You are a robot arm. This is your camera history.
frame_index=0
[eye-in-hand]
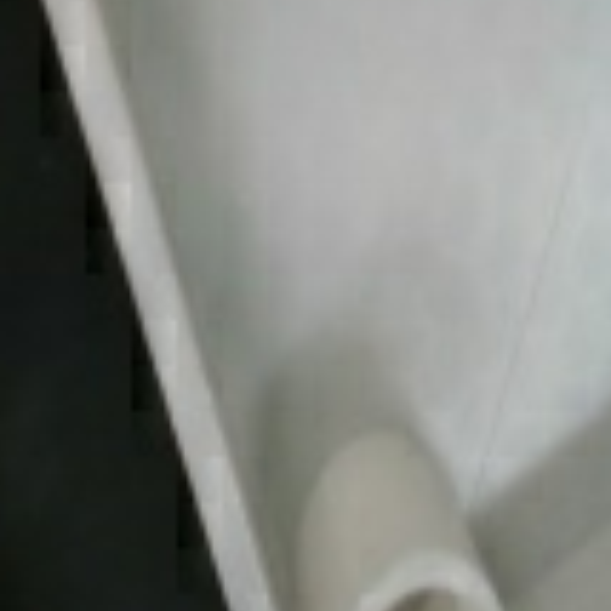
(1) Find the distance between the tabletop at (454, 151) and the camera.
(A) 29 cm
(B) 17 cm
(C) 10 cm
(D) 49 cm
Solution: B
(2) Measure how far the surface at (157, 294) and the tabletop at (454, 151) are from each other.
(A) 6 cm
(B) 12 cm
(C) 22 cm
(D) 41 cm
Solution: A
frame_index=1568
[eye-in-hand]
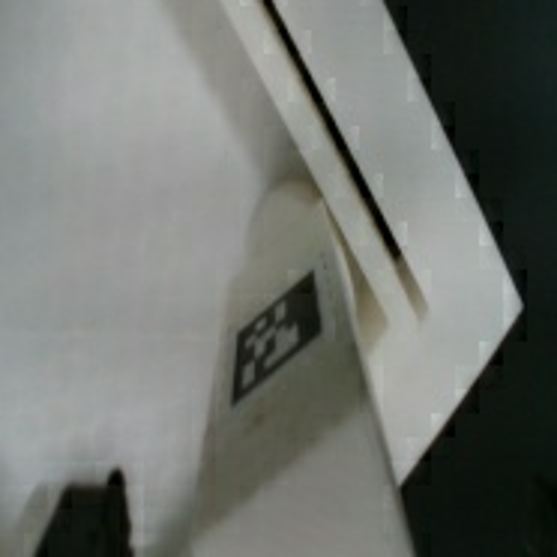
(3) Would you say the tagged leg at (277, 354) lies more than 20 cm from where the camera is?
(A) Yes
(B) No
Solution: B
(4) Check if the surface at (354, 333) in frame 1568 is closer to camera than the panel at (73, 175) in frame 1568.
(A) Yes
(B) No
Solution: A
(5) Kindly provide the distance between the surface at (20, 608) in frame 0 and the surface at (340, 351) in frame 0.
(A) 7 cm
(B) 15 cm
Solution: A
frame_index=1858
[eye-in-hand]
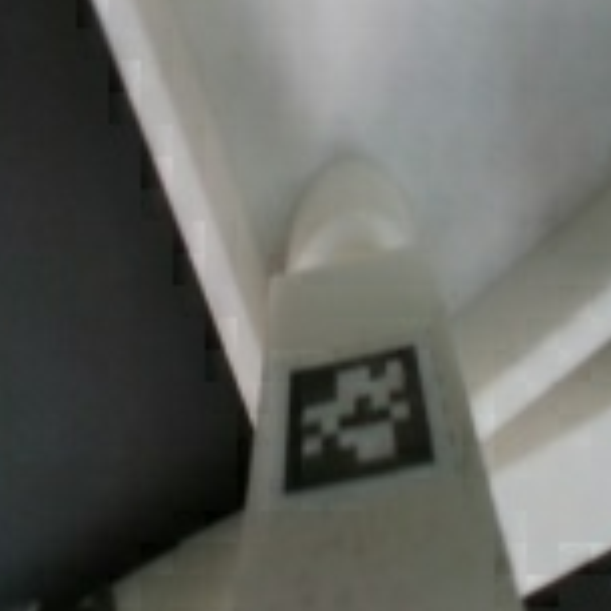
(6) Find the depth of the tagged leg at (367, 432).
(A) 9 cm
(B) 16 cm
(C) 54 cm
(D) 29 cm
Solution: A
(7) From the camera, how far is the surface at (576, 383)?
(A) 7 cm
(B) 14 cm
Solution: B
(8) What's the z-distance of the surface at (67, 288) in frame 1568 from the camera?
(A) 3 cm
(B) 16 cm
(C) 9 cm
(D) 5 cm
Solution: B
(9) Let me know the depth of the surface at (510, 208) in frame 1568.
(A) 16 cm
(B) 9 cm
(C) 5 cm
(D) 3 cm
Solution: A
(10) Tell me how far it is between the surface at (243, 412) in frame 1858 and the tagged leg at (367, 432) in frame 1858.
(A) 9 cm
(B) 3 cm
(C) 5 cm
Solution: A
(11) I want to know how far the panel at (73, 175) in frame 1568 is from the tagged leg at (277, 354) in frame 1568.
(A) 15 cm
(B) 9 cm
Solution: B
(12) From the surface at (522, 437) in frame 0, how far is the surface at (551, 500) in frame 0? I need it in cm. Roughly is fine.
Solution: 1 cm
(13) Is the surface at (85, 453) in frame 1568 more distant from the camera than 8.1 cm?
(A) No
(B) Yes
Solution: B
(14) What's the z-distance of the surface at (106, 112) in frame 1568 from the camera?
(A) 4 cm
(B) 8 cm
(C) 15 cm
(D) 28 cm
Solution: C
